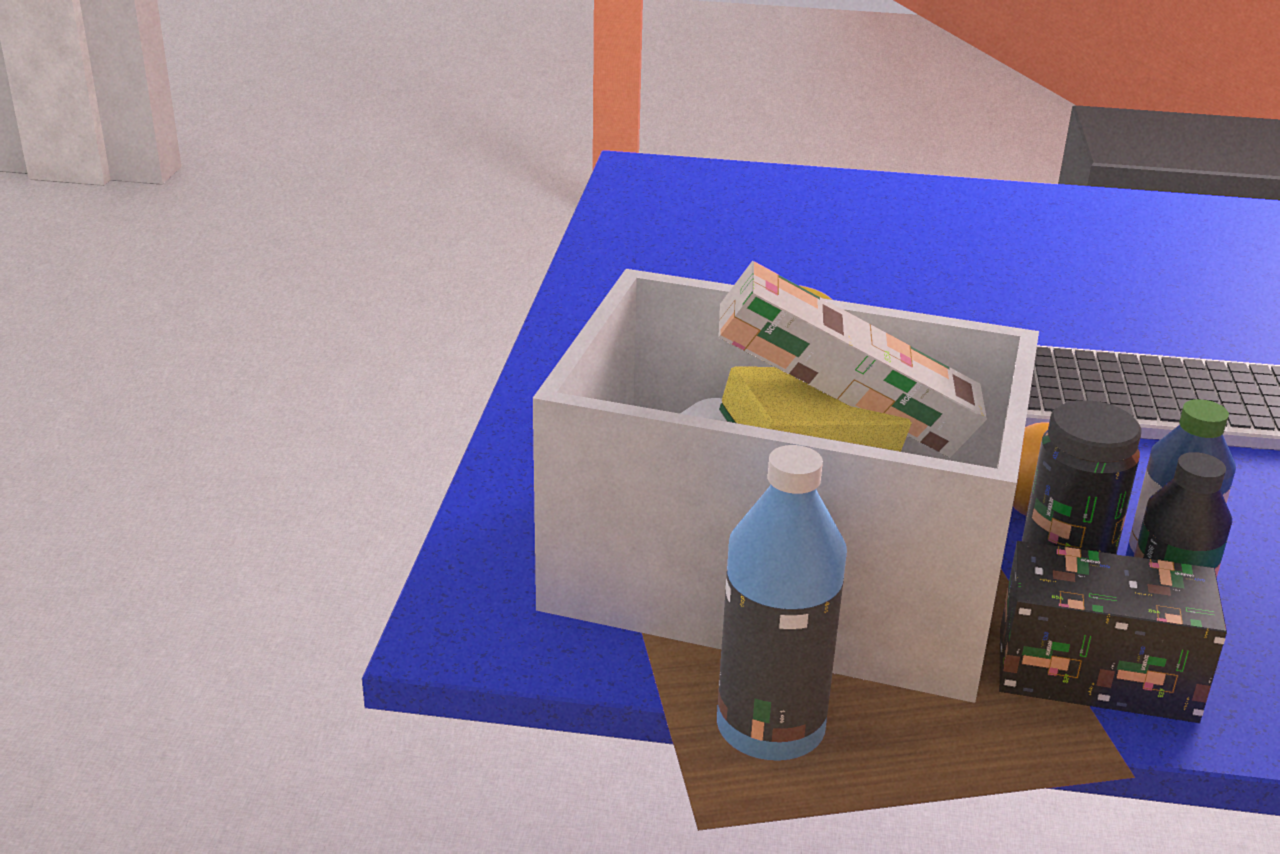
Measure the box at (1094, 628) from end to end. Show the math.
Actual span: about 13.1 cm
Endpoints: (1003, 614), (1221, 648)
Span in the image = sqrt((1221 - 1003)^2 + (648 - 614)^2) = 221 px
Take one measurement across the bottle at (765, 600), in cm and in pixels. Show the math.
Actual span: about 6.6 cm
Endpoints: (725, 596), (839, 608)
Span in the image = sqrt((839 - 725)^2 + (608 - 596)^2) = 115 px
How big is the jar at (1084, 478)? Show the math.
Actual span: about 9.9 cm
Endpoints: (1071, 547), (1100, 402)
Span in the image = sqrt((1100 - 1071)^2 + (547 - 402)^2) = 148 px
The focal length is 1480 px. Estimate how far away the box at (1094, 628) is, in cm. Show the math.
Depth = focal length * actual span / span in the image = 1480 * 13.1 / 221 = 87.7 cm
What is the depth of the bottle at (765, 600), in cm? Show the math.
Depth = focal length * actual span / span in the image = 1480 * 6.6 / 115 = 84.9 cm
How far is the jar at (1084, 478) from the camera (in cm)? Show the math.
Depth = focal length * actual span / span in the image = 1480 * 9.9 / 148 = 99.0 cm
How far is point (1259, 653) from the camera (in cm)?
100.0
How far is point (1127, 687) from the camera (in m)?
0.936
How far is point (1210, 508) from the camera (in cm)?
96.8
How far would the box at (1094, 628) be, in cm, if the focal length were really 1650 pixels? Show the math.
Depth = focal length * actual span / span in the image = 1650 * 13.1 / 221 = 97.8 cm
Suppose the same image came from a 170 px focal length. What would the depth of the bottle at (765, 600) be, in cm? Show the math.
Depth = focal length * actual span / span in the image = 170 * 6.6 / 115 = 9.8 cm
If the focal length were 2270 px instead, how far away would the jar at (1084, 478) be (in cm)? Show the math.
Depth = focal length * actual span / span in the image = 2270 * 9.9 / 148 = 151.8 cm
